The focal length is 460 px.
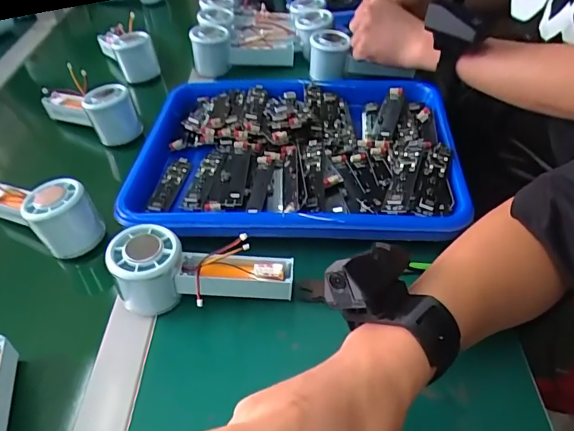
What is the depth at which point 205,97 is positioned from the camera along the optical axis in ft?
1.901

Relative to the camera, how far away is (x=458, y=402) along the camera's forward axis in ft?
1.066

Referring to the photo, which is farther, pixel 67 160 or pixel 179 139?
pixel 67 160

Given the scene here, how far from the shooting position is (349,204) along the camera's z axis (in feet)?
1.479

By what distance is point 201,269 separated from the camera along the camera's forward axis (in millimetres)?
387

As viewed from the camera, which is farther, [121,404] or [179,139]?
[179,139]

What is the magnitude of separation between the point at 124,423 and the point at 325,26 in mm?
556

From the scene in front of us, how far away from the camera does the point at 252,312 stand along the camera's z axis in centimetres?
39.6

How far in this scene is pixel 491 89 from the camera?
0.504 meters

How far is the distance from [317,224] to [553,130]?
1.206 feet

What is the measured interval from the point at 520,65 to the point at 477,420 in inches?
13.78

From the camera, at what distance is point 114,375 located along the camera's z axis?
1.194ft

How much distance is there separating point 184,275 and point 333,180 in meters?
0.173

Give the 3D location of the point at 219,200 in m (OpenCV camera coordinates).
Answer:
(-0.066, -0.015, 0.459)

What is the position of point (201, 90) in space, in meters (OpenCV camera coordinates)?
(-0.106, -0.156, 0.582)

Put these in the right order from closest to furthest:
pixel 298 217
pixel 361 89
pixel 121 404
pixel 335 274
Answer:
1. pixel 335 274
2. pixel 121 404
3. pixel 298 217
4. pixel 361 89

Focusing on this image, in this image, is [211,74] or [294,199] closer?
[294,199]

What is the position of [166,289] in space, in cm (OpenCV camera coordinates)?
(-10.0, 6.1, 38.7)

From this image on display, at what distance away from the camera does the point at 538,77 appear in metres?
0.465

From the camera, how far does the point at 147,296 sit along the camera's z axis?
0.382 m

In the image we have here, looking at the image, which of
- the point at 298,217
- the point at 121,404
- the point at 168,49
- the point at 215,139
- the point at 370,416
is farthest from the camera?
the point at 168,49

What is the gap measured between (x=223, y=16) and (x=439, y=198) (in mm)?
466

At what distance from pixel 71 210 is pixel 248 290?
7.47 inches
